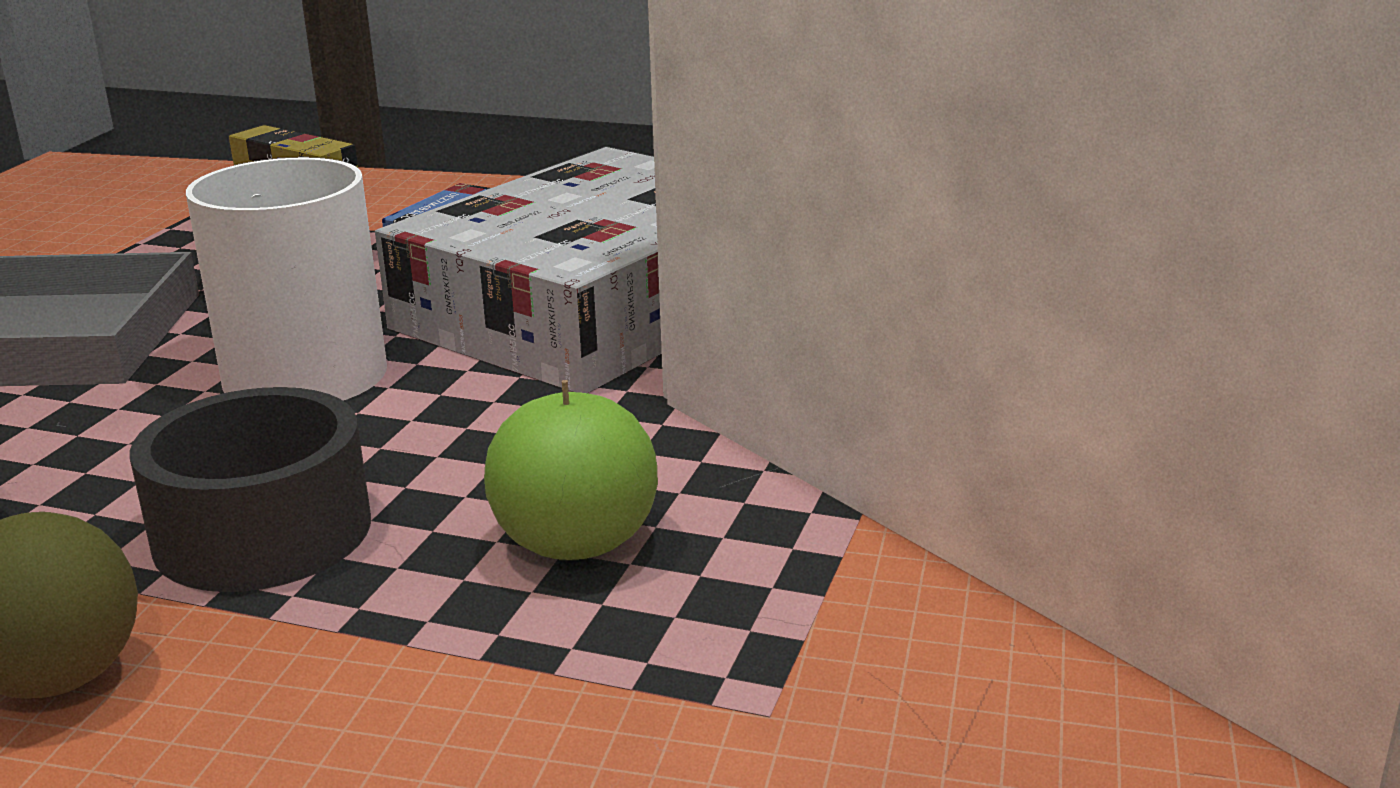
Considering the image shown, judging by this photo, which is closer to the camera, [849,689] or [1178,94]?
[1178,94]

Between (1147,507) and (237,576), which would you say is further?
(237,576)

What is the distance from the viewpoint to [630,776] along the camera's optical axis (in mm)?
479

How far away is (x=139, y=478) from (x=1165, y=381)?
39.6 cm

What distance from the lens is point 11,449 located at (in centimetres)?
70.1

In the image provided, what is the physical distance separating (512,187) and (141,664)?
1.322 ft

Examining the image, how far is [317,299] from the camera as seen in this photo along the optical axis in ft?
2.339

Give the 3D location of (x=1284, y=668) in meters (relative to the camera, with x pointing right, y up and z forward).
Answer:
(0.192, -0.090, 0.472)

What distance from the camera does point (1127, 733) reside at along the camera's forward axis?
492mm

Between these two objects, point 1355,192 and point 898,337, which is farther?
point 898,337

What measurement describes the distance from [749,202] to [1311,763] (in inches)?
12.33

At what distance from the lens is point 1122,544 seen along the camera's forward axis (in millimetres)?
513

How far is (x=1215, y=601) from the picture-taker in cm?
48.7

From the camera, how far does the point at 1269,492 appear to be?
17.99 inches

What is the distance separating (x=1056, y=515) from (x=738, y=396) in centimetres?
18.8

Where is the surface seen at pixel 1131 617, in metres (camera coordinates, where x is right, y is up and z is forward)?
(0.156, -0.081, 0.519)

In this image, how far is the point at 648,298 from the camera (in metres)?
0.761
